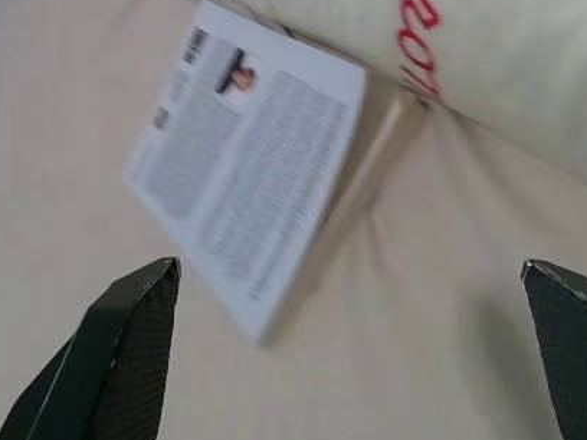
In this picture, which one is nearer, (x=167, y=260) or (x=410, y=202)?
(x=167, y=260)

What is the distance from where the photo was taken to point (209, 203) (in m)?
0.322

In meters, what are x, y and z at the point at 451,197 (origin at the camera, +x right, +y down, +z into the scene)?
(0.061, -0.009, 0.227)

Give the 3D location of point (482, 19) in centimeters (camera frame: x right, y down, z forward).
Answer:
(5.7, -6.1, 17.5)

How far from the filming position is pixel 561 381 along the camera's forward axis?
0.315 ft

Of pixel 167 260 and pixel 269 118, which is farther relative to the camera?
pixel 269 118

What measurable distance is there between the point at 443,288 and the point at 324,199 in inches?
3.03

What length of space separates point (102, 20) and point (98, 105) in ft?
0.388

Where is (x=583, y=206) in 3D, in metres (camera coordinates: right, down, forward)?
(0.095, -0.005, 0.192)

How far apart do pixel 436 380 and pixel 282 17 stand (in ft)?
0.624

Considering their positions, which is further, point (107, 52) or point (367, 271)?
point (107, 52)

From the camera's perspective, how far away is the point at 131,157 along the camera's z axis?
15.59 inches

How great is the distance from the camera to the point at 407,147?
250mm

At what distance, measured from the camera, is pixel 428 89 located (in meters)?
0.223

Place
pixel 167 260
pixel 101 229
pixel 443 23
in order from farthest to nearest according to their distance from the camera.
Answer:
pixel 101 229 → pixel 443 23 → pixel 167 260

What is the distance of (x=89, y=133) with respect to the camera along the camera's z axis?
455 mm

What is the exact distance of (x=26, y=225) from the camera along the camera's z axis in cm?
46.2

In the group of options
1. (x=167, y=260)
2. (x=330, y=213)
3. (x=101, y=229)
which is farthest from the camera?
(x=101, y=229)

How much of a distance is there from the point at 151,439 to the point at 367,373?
0.143m

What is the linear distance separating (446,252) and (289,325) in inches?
2.97

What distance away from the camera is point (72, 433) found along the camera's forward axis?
67 mm

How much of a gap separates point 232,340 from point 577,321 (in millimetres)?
198

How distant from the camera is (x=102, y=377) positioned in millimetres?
73
